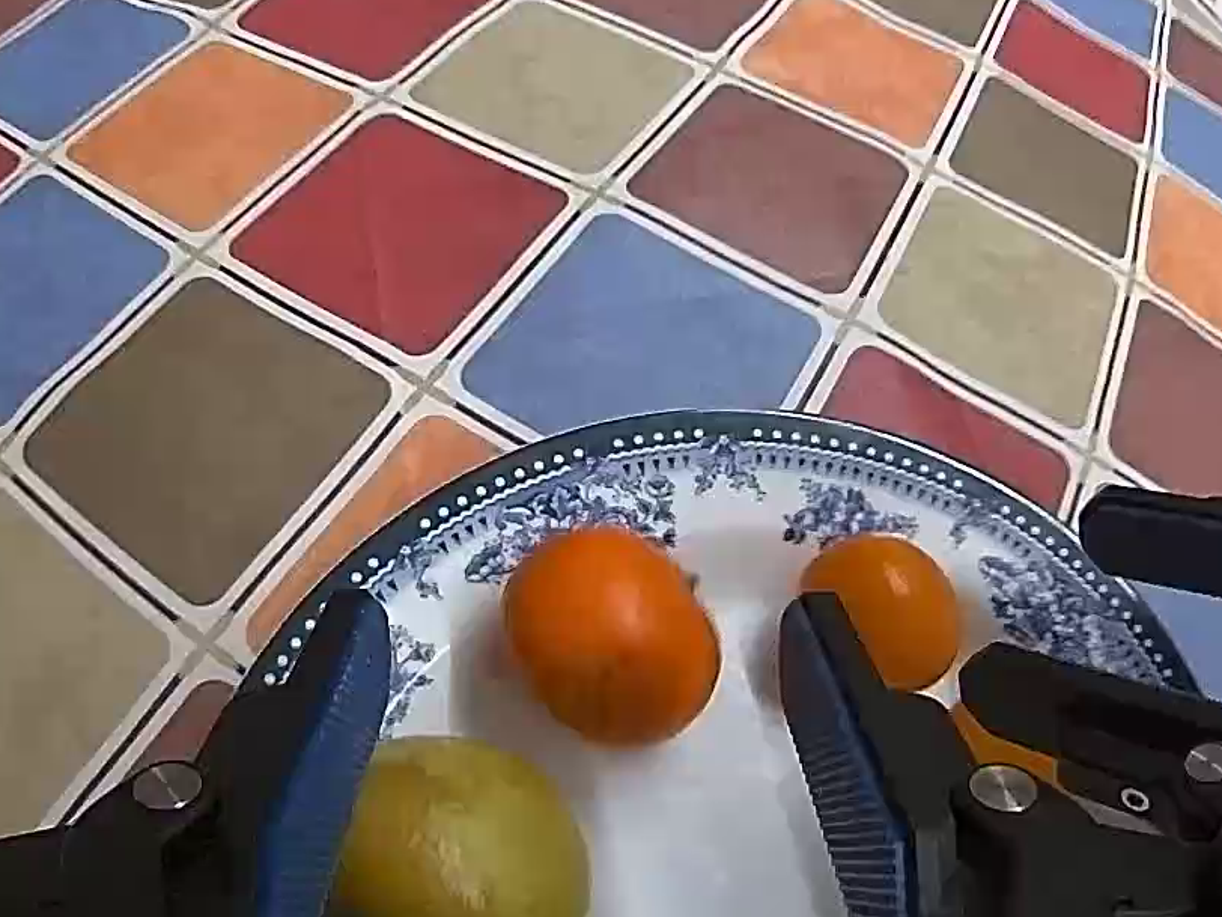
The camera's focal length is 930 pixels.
The yellow-green fruit appears at a camera distance of 0.11 metres.
From where the picture was taken, the orange is about 0.15 metres away.
The width of the orange is 0.03 metres.
